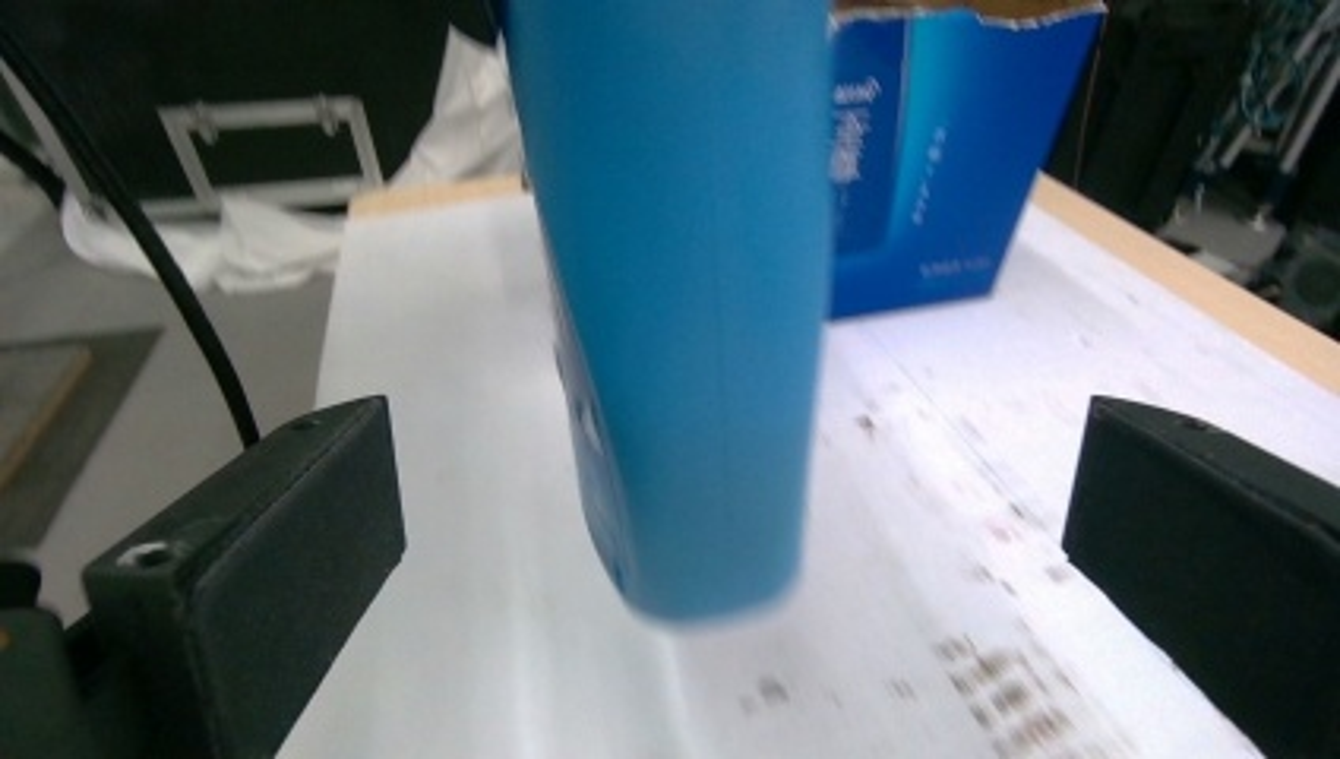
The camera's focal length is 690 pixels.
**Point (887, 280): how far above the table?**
approx. 2.6 centimeters

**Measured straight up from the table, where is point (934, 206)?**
approx. 6.8 centimeters

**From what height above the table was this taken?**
approx. 22.5 centimeters

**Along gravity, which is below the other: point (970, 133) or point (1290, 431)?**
point (1290, 431)

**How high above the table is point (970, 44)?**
approx. 14.8 centimeters

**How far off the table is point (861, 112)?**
approx. 12.1 centimeters

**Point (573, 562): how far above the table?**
approx. 0.0 centimeters

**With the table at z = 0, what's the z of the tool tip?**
approx. 14.8 centimeters

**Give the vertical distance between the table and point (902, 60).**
approx. 14.3 centimeters

